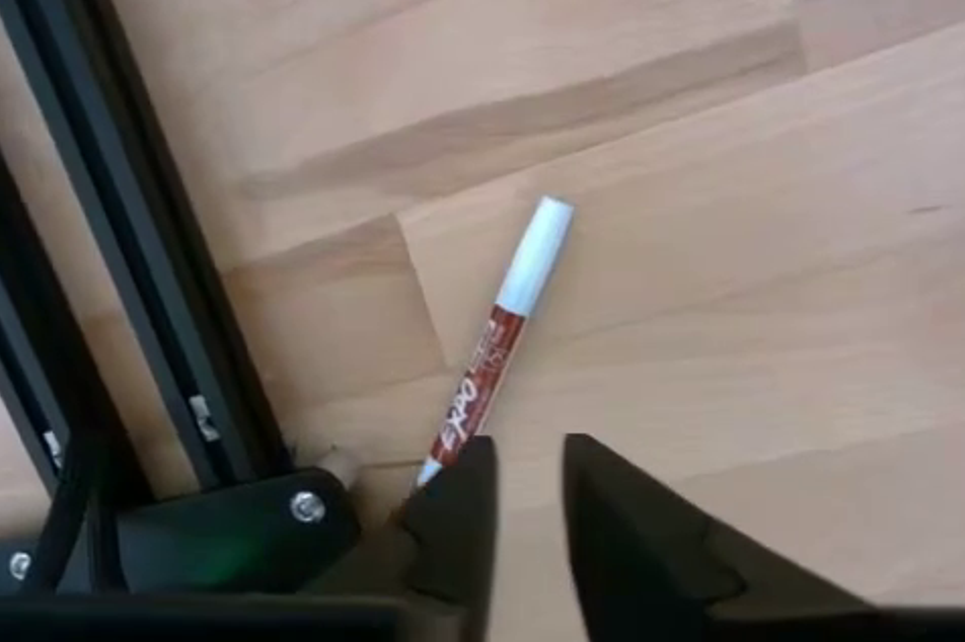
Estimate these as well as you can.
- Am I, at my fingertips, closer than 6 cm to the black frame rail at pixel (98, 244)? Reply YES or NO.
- NO
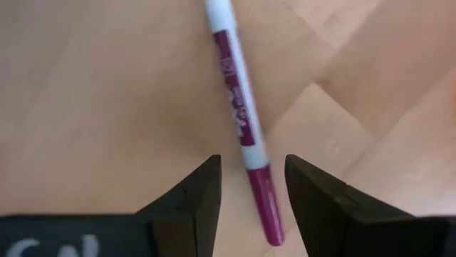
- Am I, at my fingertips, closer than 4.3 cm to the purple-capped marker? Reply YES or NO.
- YES
